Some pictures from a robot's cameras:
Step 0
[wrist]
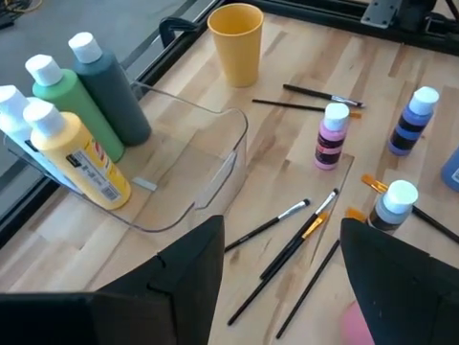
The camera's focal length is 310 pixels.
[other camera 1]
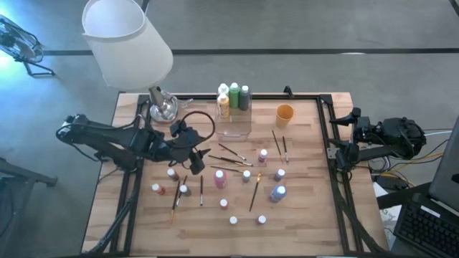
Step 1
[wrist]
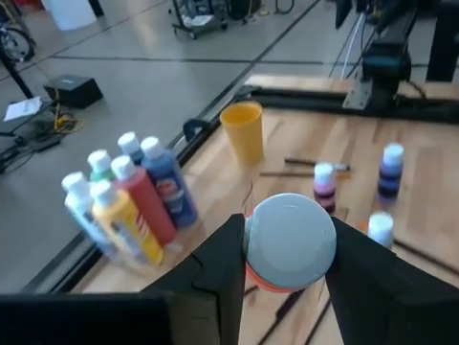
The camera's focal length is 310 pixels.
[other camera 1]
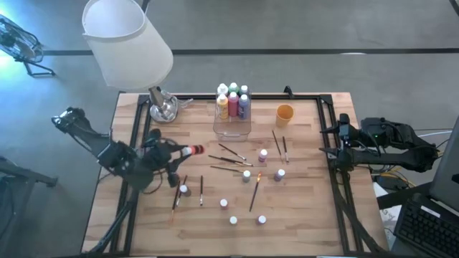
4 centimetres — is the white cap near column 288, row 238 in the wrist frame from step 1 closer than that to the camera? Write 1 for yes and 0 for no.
0
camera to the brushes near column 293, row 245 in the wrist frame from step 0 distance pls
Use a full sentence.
The depth of the brushes near column 293, row 245 in the wrist frame from step 0 is 36.2 centimetres.
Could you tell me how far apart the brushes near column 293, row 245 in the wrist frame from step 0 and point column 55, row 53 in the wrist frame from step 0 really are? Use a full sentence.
The 3D distance between the brushes near column 293, row 245 in the wrist frame from step 0 and point column 55, row 53 in the wrist frame from step 0 comes to 231.0 centimetres.
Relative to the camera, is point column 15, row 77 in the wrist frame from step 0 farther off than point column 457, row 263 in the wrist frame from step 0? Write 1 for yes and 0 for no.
1
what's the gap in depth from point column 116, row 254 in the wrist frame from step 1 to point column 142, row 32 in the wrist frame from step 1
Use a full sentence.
Subtracting the depth of point column 116, row 254 in the wrist frame from step 1 from that of point column 142, row 32 in the wrist frame from step 1 gives 422.3 centimetres.
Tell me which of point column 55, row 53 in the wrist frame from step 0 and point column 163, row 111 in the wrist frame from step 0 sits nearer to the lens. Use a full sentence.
Looking at point column 55, row 53 in the wrist frame from step 0 and point column 163, row 111 in the wrist frame from step 0, what sits nearer the lens is point column 163, row 111 in the wrist frame from step 0.
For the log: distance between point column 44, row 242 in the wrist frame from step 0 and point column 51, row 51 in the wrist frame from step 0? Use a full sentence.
The estimated distance from point column 51, row 51 in the wrist frame from step 0 to point column 44, row 242 in the wrist frame from step 0 is 217.0 centimetres.
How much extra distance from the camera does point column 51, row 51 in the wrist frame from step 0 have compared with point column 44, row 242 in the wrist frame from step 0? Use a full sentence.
Relative to point column 44, row 242 in the wrist frame from step 0, point column 51, row 51 in the wrist frame from step 0 is further back by 174.0 centimetres.
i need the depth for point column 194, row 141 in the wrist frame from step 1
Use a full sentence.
Point column 194, row 141 in the wrist frame from step 1 lies at roughly 72.3 centimetres from the camera.
